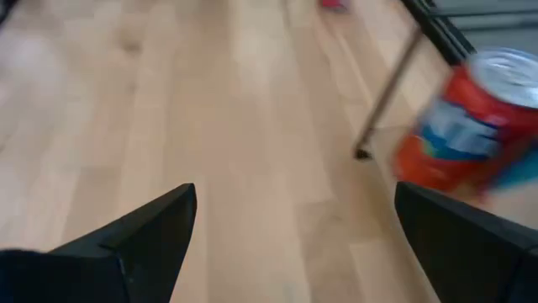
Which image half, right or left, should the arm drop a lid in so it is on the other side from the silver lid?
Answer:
left
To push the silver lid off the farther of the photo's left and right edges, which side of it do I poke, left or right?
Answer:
right
